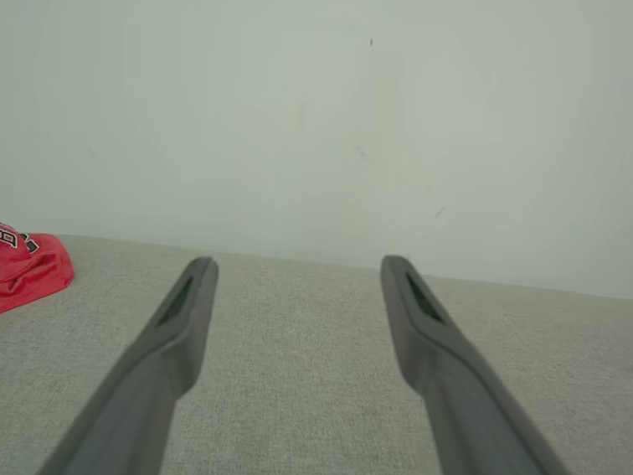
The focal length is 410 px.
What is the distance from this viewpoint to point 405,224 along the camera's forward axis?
0.735 m

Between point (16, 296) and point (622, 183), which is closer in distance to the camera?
point (16, 296)

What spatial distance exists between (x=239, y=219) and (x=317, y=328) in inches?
15.53

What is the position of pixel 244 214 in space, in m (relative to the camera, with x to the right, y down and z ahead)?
(-0.122, -0.038, 0.688)

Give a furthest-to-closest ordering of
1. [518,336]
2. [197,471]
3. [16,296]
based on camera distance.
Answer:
[518,336] > [16,296] > [197,471]

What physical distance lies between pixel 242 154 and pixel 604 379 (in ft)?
1.686

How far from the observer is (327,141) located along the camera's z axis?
2.133 ft

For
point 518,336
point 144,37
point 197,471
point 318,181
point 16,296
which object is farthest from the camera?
point 318,181

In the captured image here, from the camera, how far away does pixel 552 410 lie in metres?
0.299

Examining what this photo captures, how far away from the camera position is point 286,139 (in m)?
0.640

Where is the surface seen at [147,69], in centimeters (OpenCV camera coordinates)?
(-24.4, -24.3, 56.7)

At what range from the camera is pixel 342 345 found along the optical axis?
318 mm

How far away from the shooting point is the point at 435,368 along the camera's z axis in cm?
7.5

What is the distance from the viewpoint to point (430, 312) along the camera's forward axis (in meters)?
0.087

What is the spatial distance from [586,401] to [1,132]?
0.769m

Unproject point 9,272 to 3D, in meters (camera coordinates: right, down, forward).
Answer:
(-0.238, 0.028, 0.306)

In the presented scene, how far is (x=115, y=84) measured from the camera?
0.570 meters

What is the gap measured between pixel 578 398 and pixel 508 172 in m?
0.477

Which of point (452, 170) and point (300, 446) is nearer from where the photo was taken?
point (300, 446)

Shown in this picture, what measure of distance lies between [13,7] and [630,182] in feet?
3.344

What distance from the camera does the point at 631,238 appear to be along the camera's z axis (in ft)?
2.662

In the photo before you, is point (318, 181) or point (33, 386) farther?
point (318, 181)

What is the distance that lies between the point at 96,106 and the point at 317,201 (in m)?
0.371
